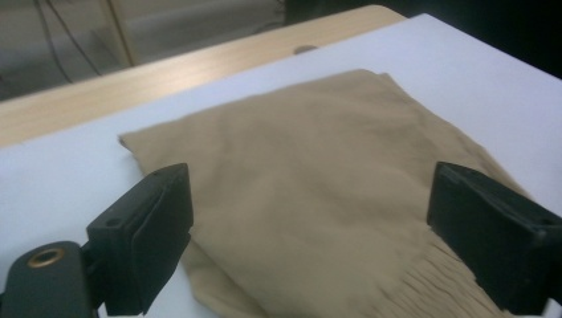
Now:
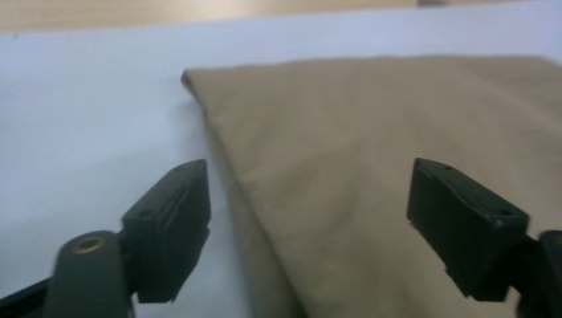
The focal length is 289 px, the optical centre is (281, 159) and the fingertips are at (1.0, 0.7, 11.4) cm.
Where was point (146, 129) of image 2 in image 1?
[103, 176]
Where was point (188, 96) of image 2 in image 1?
[127, 150]
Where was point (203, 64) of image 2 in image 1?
[129, 129]
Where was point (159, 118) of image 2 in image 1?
[109, 168]
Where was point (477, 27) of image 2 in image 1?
[328, 62]
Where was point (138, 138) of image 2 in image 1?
[99, 182]
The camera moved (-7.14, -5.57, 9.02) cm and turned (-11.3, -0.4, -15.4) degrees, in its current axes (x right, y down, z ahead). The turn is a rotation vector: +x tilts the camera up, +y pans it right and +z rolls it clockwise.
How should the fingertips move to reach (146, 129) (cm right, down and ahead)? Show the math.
Same point in image 1: (103, 176)
Lens distortion: small
With the camera's turn undone = (103, 176) rotated by (11.3, 0.4, 15.4) degrees = (111, 71)
Shift in y = 71 - 129 = -58 px
Pixels from centre = 71 - 159 = -88 px
Depth = (focal length × move down - pixels from centre × move ahead) / shift = (289 × (-5.57) - (-88) × 9.02) / (-58) = (-1609.73 - (-793.76)) / (-58) = -815.97 / (-58) = 14.1 cm
Right of the camera = (x - centre x) × depth / focal length = (146 - 281) × 14.1 / 289 = -6.6 cm
Down from the camera = (y - centre y) × depth / focal length = (129 - 159) × 14.1 / 289 = -1.5 cm
From the fingertips = (right, down, depth) - fingertips = (-6.6, -1.5, 14.1) - (1.0, 0.7, 11.4) = (-7.6, -2.2, 2.7) cm
If I closed now, would that point be between the fingertips? no
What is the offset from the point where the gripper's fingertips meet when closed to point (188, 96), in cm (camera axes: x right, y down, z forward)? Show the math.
Same point in image 1: (127, 150)
Lens distortion: small
With the camera's turn undone = (127, 150) rotated by (11.3, 0.4, 15.4) degrees = (139, 50)
Shift in x = 139 - 188 = -49 px
Pixels from centre = 139 - 281 = -142 px
Depth = (focal length × move right - pixels from centre × move ahead) / shift = (289 × (-7.14) - (-142) × 9.02) / (-49) = (-2063.46 - (-1280.84)) / (-49) = -782.62 / (-49) = 16.0 cm
Right of the camera = (x - centre x) × depth / focal length = (188 - 281) × 16.0 / 289 = -5.1 cm
Down from the camera = (y - centre y) × depth / focal length = (96 - 159) × 16.0 / 289 = -3.5 cm
From the fingertips = (right, down, depth) - fingertips = (-5.1, -3.5, 16.0) - (1.0, 0.7, 11.4) = (-6.1, -4.2, 4.6) cm
If I closed now, would that point be between the fingertips? no
